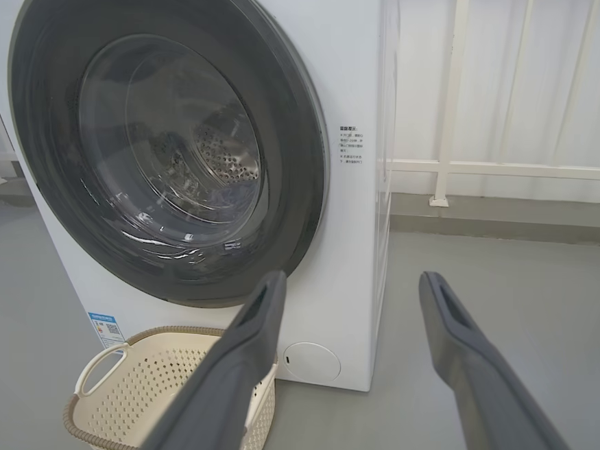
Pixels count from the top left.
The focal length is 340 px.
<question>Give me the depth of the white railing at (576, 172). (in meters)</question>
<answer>0.979 meters</answer>
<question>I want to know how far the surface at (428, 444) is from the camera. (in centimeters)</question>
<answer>49.2 centimeters</answer>
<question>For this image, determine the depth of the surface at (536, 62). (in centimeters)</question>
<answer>92.8 centimeters</answer>
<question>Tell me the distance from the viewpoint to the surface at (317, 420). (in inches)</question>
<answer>21.9 inches</answer>
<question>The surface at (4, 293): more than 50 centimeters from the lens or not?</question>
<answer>Yes</answer>
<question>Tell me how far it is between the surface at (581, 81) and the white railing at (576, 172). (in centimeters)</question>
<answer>28.3 centimeters</answer>
